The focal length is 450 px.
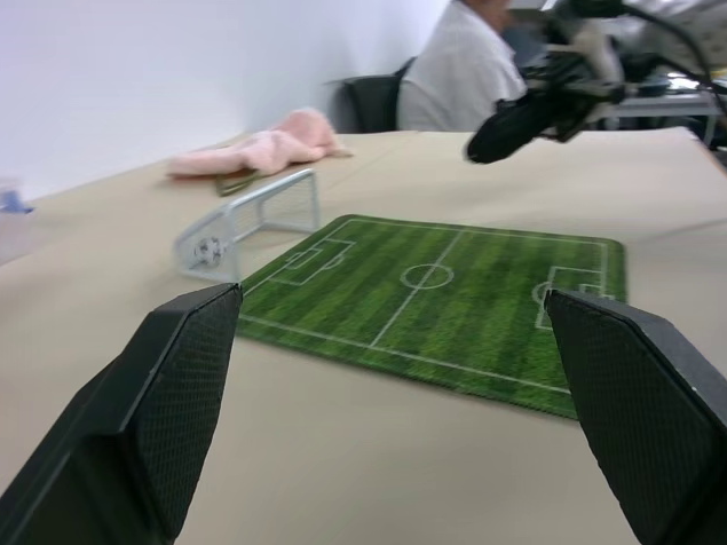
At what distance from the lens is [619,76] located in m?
0.310

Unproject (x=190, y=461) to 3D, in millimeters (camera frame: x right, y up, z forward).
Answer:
(-28, -31, 72)

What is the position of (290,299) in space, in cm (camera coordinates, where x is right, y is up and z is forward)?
(-4.6, -1.7, 28.6)

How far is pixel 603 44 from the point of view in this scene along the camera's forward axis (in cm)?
30.0

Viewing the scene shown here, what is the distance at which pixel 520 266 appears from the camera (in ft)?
0.985

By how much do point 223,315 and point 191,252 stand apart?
270mm

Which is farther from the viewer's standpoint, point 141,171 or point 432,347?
point 141,171

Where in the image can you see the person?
(468, 69)

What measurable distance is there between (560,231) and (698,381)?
1.013 ft

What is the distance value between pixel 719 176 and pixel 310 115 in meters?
0.535

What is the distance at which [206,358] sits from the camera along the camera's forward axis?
0.079 metres

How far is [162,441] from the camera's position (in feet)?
0.206

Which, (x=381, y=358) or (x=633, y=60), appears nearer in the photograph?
(x=381, y=358)

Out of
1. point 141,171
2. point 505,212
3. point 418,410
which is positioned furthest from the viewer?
point 141,171

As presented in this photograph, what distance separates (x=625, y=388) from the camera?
7.2 cm

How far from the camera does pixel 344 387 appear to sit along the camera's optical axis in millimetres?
206

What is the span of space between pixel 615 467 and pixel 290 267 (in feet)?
0.904

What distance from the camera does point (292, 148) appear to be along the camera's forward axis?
655 mm
